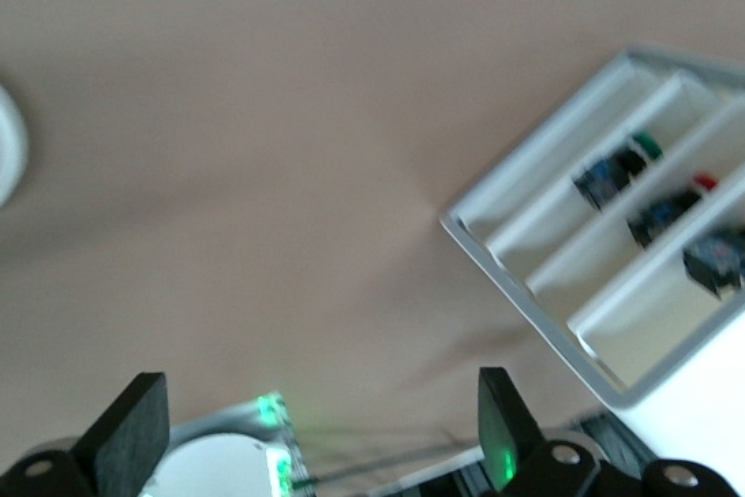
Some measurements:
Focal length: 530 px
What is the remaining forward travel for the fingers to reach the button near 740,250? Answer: 21.6 cm
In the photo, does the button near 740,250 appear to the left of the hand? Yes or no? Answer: no
